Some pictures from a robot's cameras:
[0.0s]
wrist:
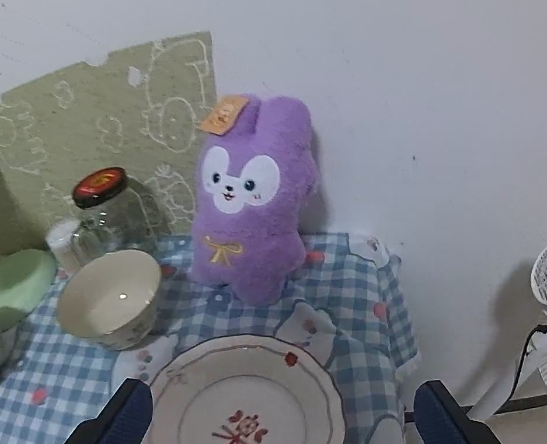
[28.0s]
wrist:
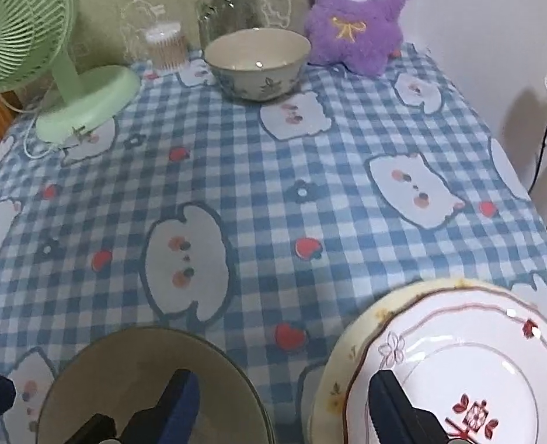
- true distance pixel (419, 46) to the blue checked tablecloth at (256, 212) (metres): 0.458
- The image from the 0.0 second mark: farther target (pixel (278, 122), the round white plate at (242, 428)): pixel (278, 122)
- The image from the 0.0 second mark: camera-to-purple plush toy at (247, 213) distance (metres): 0.353
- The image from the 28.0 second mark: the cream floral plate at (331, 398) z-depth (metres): 0.185
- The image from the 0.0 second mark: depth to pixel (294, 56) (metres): 0.360
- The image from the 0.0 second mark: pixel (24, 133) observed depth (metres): 0.416
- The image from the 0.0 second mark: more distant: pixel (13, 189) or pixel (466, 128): pixel (13, 189)
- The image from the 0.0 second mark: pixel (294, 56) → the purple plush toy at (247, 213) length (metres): 0.178
